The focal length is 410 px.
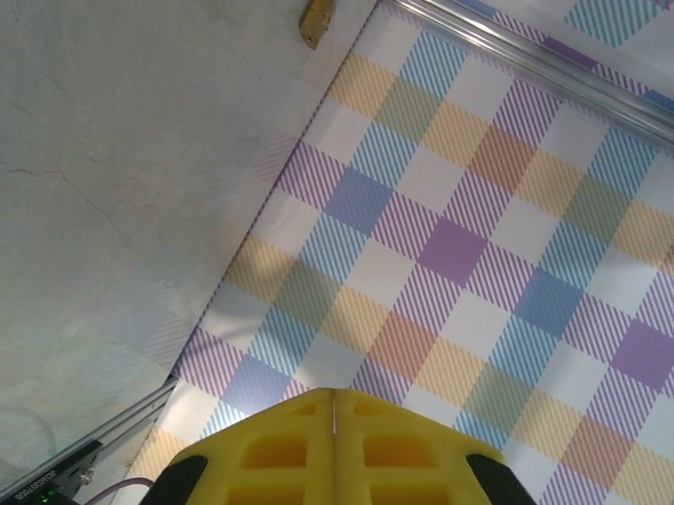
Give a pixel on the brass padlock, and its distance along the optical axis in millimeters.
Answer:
(317, 18), 392 millimeters

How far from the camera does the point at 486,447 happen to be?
64 mm

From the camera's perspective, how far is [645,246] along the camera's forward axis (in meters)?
0.667

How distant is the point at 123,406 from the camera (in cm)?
48.0

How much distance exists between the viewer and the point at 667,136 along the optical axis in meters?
0.653

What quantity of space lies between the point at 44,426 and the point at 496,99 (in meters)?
0.735

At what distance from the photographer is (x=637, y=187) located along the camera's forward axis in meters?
0.672

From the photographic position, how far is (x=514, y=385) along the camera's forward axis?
2.179ft

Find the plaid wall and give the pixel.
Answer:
(473, 242)

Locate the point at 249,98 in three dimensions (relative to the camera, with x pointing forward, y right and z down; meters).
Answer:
(0.369, -0.073, -0.139)

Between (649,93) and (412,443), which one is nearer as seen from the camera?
(412,443)

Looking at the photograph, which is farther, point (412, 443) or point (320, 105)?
point (320, 105)

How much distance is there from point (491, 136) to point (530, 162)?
7.7 cm

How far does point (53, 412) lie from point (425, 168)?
58.7cm

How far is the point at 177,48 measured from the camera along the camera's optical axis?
240 millimetres

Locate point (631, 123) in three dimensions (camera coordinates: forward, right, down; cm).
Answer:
(66.3, 48.7, -21.1)

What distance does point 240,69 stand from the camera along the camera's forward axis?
0.327 m

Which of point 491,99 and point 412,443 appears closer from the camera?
point 412,443

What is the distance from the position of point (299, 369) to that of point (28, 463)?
39.5cm
